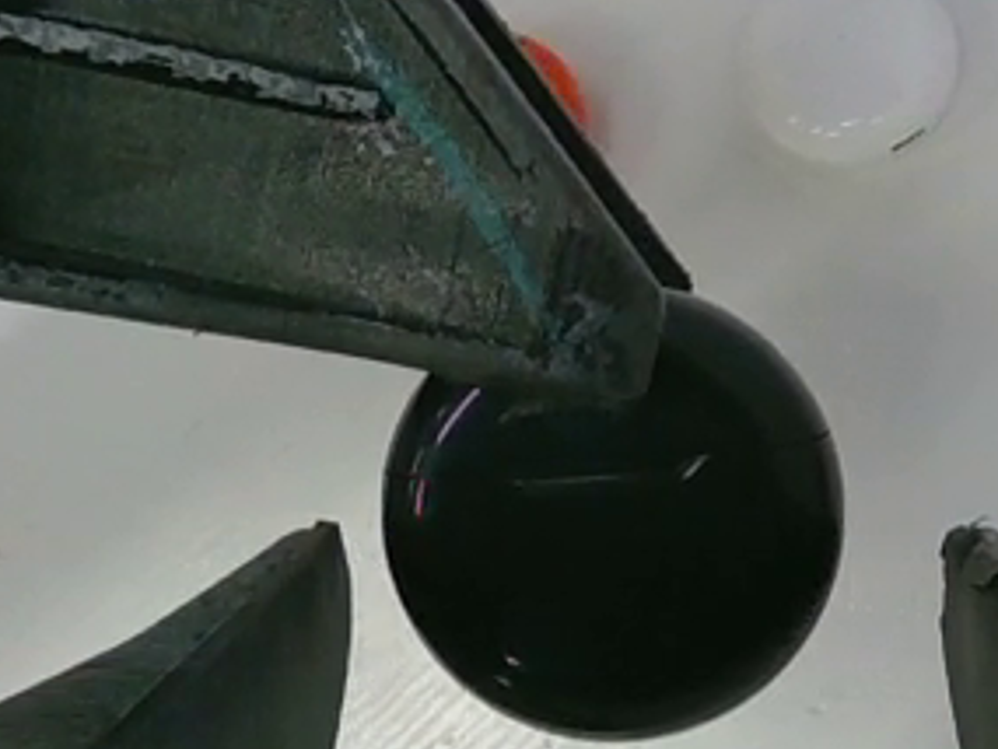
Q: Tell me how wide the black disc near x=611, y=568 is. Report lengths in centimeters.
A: Around 4.7 cm
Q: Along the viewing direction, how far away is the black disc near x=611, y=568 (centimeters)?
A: Around 13.9 cm
